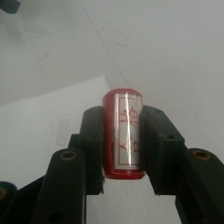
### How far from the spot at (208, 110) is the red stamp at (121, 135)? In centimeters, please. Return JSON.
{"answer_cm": 18.3}

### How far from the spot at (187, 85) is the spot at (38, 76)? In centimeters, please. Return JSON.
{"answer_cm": 18.5}

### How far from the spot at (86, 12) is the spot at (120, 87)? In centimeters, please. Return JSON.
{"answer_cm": 14.4}

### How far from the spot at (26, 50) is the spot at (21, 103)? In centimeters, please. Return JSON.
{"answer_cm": 8.3}

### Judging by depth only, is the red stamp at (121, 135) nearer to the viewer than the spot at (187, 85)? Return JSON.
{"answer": true}

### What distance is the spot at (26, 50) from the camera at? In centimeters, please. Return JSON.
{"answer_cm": 26.7}

